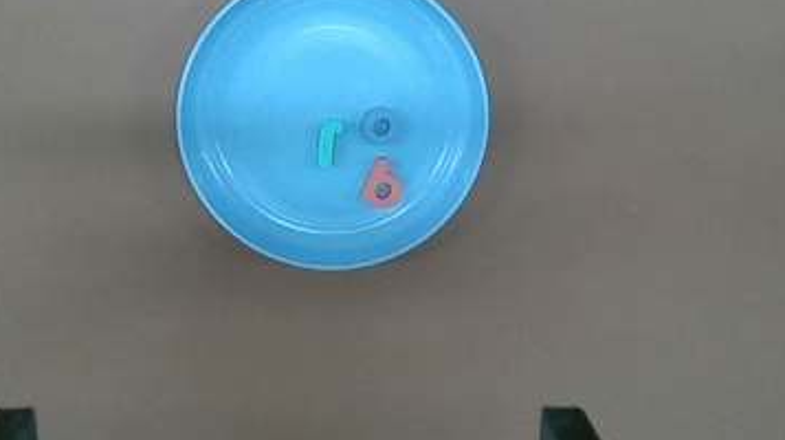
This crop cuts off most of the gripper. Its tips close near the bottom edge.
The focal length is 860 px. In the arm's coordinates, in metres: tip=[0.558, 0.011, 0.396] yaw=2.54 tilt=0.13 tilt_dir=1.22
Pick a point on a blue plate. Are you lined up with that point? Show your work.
Blue plate: at (330, 95)
Spot straight below the gripper: (309, 72)
Offset right in the image ≈ 0.013 m
Offset up in the image ≈ -0.015 m
Image right, in the arm's axes = (cos(yaw), sin(yaw)) = (cos(2.54), sin(2.54)) = (-0.824, 0.566)
Image up, in the arm's axes = (-sin(yaw), cos(yaw)) = (-0.566, -0.824)
Move = offset right × image right + offset up × image up = 0.013 × (-0.824, 0.566) + (-0.015) × (-0.566, -0.824) = (-0.002, 0.020) m
Goal = tip + move = (0.558, 0.011) + (-0.002, 0.020) = (0.556, 0.031) m
Distance to move = √((-0.002)² + 0.020²) = 0.02010 m
Lined up (within 0.02 m)? 0.02010 ≥ 0.02, so no
